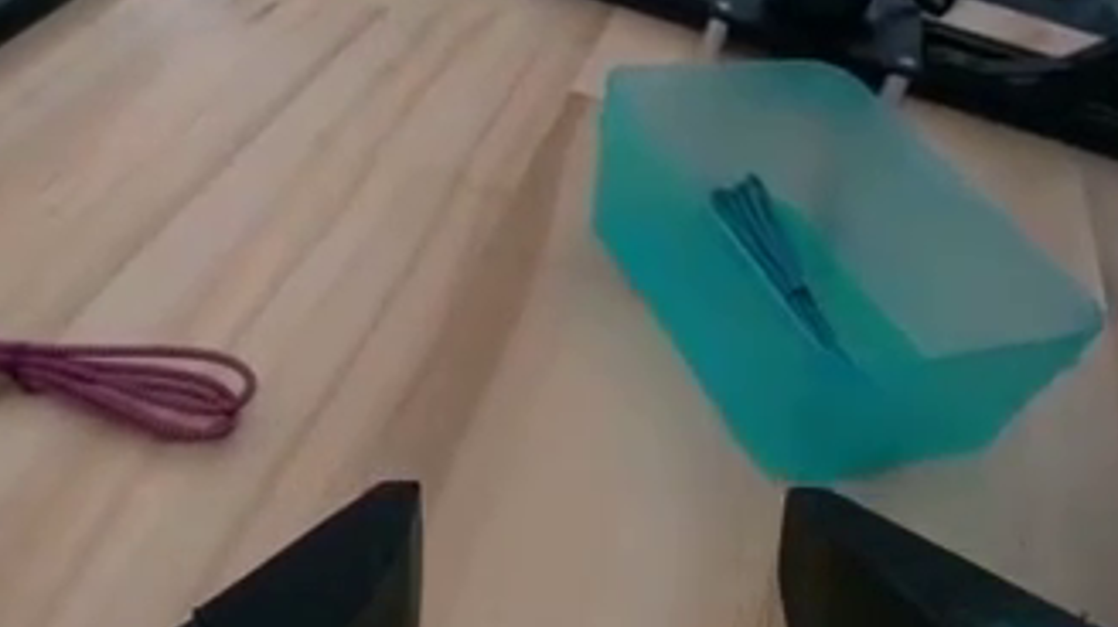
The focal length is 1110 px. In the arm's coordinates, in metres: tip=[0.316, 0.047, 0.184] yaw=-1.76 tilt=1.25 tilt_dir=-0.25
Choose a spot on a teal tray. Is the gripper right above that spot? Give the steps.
Teal tray: pixel (860, 383)
Going straight down, the gripper lands: below the image
Gap right in the image ≈ 0.127 m
Gap up in the image ≈ 0.200 m
Image right, in the arm's axes = (cos(yaw), sin(yaw)) = (cos(-1.76), sin(-1.76)) = (-0.188, -0.982)
Image up, in the arm's axes = (-sin(yaw), cos(yaw)) = (0.982, -0.188)
Move = gap right × image right + gap up × image up = 0.127 × (-0.188, -0.982) + 0.200 × (0.982, -0.188) = (0.173, -0.162) m
Target = tip + move = (0.316, 0.047) + (0.173, -0.162) = (0.489, -0.115) m
Distance to move = √(0.173² + (-0.162)²) = 0.237 m
Lined up (within 0.02 m)? 0.237 ≥ 0.02, so no
